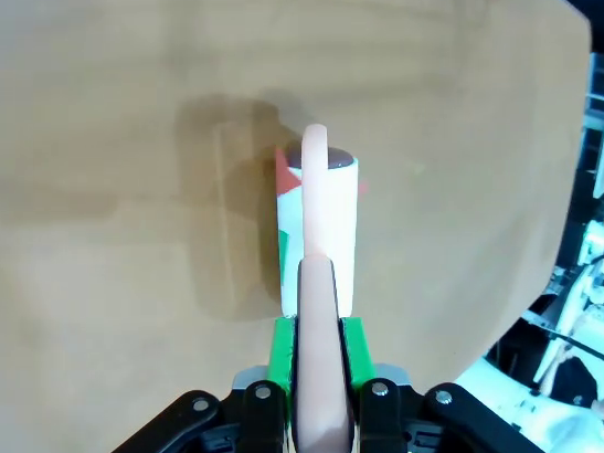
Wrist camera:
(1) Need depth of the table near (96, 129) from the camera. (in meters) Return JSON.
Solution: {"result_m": 0.161}
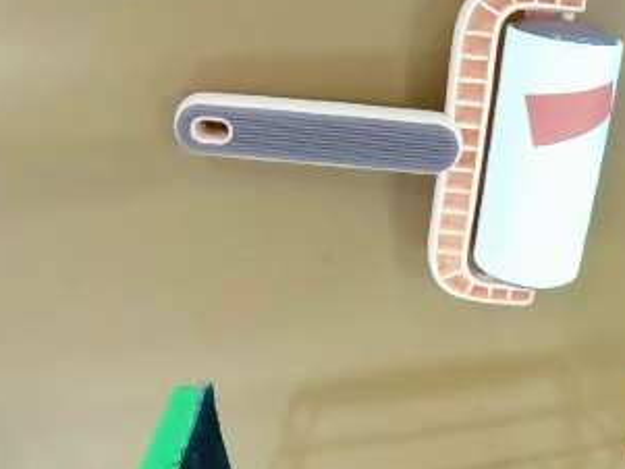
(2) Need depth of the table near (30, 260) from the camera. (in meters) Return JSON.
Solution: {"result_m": 0.338}
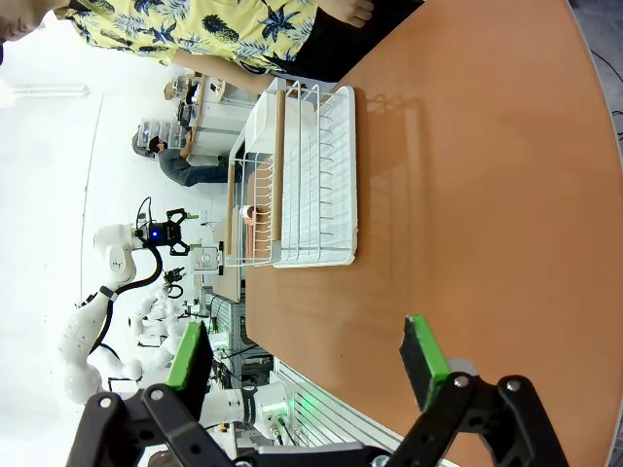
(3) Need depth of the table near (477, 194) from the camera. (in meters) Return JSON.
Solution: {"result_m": 0.357}
